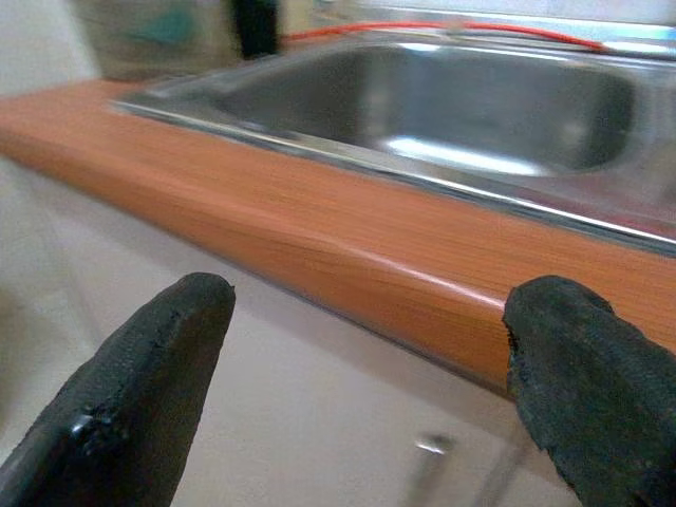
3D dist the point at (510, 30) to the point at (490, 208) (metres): 0.496
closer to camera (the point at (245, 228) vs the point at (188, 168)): point at (245, 228)
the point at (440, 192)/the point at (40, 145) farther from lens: point at (40, 145)
